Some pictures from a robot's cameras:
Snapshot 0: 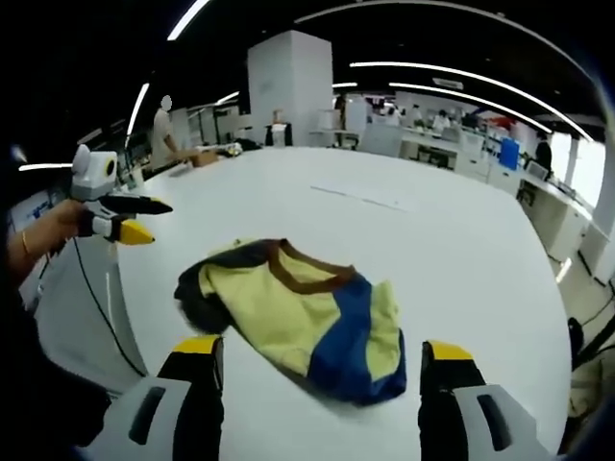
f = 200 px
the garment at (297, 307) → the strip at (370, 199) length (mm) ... 375
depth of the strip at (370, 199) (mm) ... 513
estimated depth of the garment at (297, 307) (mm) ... 239
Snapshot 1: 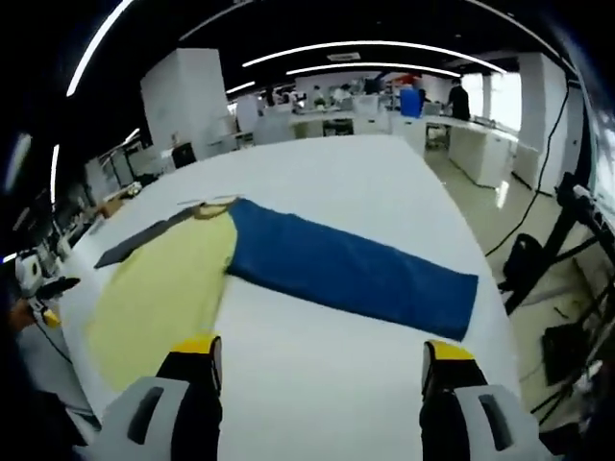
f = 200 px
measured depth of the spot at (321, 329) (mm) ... 188
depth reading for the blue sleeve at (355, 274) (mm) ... 231
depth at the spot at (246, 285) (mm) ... 244
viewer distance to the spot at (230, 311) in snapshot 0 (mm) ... 232
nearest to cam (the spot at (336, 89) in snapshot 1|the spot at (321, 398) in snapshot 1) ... spot at (321, 398) in snapshot 1
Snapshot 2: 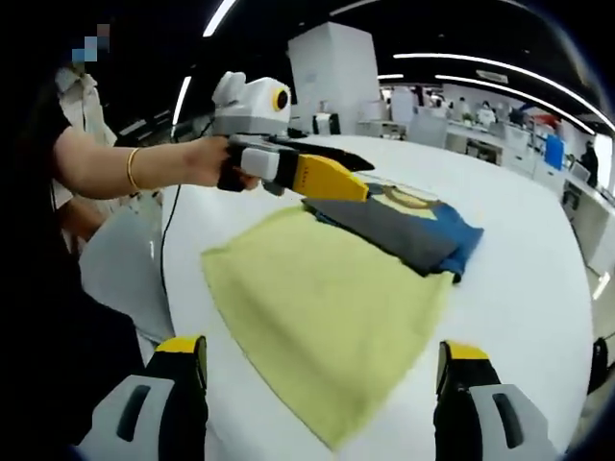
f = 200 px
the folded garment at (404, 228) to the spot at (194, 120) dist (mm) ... 6016
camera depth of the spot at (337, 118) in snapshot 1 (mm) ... 1952
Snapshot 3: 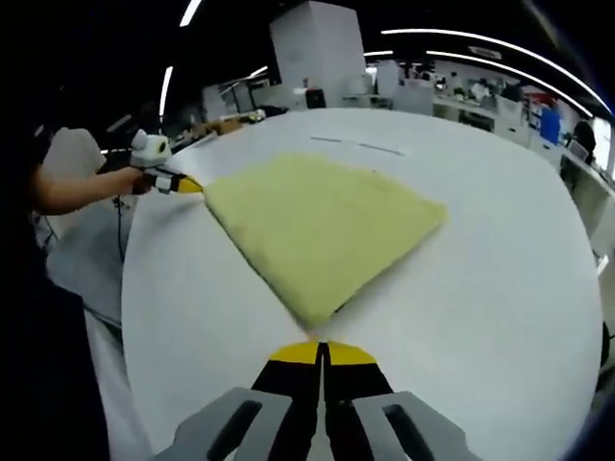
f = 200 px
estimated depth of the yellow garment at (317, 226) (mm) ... 225
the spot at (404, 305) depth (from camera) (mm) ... 145
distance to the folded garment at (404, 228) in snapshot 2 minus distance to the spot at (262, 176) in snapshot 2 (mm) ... 180
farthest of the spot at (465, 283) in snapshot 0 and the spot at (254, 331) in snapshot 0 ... spot at (465, 283) in snapshot 0
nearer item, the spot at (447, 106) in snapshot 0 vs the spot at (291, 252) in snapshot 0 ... spot at (291, 252) in snapshot 0
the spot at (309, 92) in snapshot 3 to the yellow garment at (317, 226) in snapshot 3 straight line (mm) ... 2946
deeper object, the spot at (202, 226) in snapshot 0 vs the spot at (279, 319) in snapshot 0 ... spot at (202, 226) in snapshot 0
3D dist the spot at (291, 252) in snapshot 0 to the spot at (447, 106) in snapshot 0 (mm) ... 6450
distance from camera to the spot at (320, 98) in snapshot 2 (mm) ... 2550
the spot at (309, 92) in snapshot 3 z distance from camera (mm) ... 2245
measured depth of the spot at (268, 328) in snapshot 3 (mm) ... 150
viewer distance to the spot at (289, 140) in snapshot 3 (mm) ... 555
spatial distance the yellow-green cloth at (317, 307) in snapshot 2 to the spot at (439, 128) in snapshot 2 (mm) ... 1924
